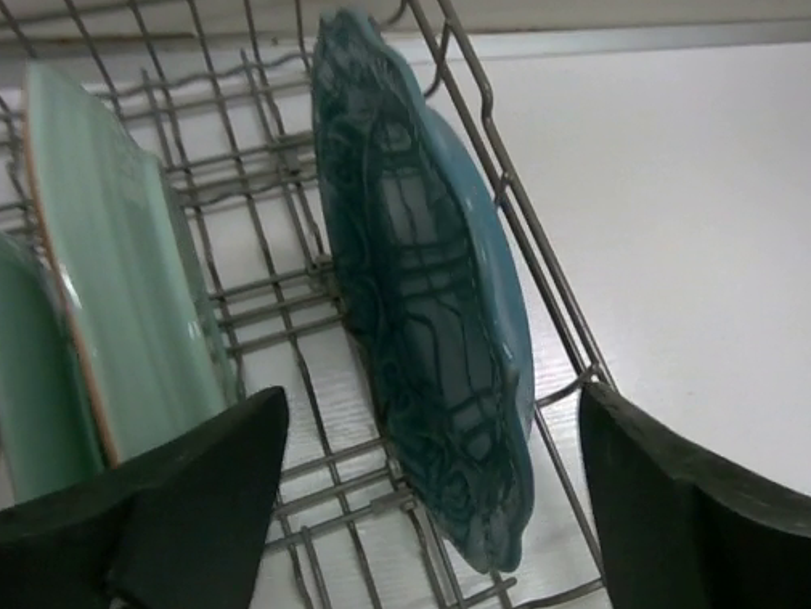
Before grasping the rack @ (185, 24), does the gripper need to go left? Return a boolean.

true

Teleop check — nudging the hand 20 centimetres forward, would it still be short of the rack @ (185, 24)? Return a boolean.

true

